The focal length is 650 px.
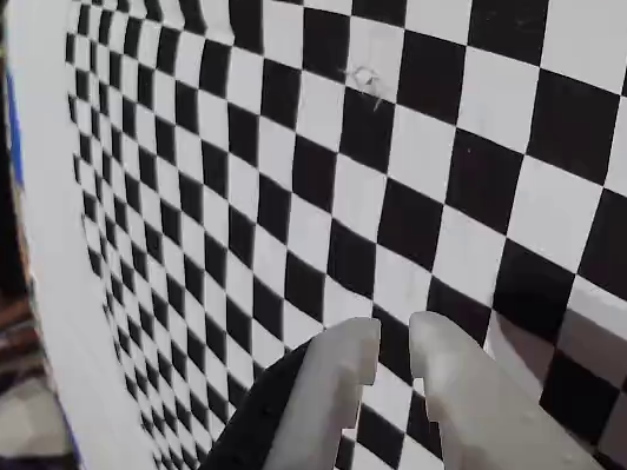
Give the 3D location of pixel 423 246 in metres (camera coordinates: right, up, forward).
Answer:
(0.029, -0.003, 0.169)

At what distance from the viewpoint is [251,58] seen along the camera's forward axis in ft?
0.683

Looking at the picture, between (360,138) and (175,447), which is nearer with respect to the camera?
(360,138)

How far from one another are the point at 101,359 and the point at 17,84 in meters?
0.254

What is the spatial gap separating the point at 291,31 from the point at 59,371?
1.864 ft

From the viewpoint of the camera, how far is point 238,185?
0.234 m

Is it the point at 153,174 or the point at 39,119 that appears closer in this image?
the point at 153,174

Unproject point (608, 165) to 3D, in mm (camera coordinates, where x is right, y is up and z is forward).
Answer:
(60, 14, 120)

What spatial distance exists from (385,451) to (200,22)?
0.169m

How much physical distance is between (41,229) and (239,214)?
36.1 centimetres

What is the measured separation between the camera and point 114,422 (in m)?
0.496

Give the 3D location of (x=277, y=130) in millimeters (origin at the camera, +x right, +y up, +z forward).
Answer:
(-12, 34, 206)

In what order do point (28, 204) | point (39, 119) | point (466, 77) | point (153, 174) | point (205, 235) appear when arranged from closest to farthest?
point (466, 77), point (205, 235), point (153, 174), point (39, 119), point (28, 204)

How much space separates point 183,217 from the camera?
0.279 m

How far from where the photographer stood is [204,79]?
0.235 metres

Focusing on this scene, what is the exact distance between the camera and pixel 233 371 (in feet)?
0.911

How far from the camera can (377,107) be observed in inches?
6.64

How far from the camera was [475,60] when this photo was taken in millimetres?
140

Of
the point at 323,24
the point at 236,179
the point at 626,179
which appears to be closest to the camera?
the point at 626,179

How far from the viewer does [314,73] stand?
0.609 ft

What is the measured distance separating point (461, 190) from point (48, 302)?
52.5 centimetres

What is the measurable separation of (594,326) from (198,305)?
0.196 m

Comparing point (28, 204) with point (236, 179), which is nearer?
point (236, 179)
